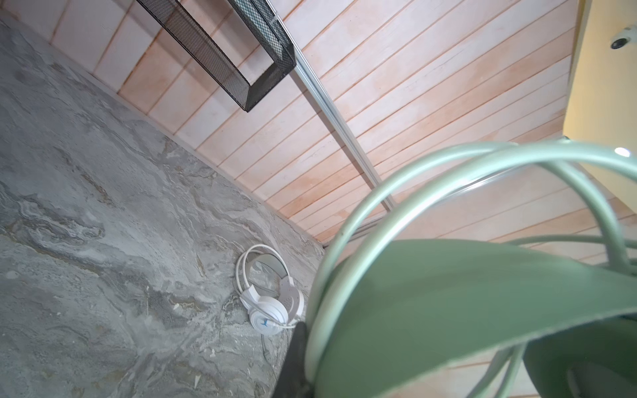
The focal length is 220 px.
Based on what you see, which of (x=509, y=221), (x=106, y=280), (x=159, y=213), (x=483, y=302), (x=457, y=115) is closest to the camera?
(x=483, y=302)

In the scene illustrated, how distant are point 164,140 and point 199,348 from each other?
46.5 cm

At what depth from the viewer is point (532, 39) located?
0.549 metres

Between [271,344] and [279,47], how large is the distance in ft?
2.090

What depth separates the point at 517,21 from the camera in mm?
521

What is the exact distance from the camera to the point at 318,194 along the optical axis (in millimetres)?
870

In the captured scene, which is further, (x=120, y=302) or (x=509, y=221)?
(x=509, y=221)

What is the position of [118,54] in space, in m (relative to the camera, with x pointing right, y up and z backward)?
(-0.418, 0.306, -0.483)

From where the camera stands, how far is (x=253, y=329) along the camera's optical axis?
56.4cm

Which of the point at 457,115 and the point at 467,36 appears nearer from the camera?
the point at 467,36

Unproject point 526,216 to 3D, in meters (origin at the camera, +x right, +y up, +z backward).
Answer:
(0.703, -0.033, -0.731)

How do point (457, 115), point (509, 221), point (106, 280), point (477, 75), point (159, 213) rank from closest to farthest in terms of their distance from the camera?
point (106, 280), point (159, 213), point (477, 75), point (457, 115), point (509, 221)

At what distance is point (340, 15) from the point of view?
1.572 feet

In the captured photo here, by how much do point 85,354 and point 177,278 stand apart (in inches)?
6.42

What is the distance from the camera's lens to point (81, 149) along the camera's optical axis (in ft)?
1.353

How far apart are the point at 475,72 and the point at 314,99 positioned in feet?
1.427

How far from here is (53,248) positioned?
33.1 centimetres

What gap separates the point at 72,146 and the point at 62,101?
89 millimetres

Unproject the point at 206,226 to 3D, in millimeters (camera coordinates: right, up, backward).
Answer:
(-269, -51, -569)

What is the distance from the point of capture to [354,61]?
54.8 centimetres

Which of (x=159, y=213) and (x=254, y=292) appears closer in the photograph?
(x=159, y=213)

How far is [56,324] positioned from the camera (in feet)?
0.998

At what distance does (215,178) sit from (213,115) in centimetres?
16.3
